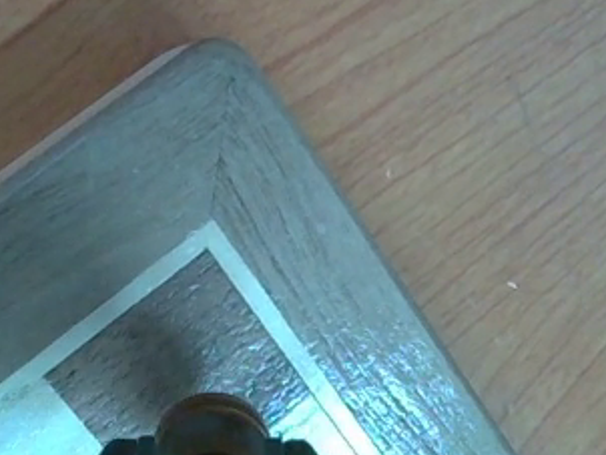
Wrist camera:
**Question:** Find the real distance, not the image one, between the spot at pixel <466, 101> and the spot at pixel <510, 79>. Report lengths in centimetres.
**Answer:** Approximately 1.1cm.

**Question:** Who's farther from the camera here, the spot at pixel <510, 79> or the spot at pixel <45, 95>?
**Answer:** That's the spot at pixel <510, 79>.

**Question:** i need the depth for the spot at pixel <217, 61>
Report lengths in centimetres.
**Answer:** Roughly 11.5cm from the viewpoint.

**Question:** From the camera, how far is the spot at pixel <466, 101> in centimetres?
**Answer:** Maybe 16.1cm.

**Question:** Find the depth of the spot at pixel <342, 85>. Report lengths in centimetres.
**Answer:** I'd estimate 15.0cm.

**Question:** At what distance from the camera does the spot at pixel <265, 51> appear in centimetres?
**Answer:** Roughly 14.3cm from the viewpoint.

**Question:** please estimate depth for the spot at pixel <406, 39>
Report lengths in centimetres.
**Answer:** That's 15.4cm.

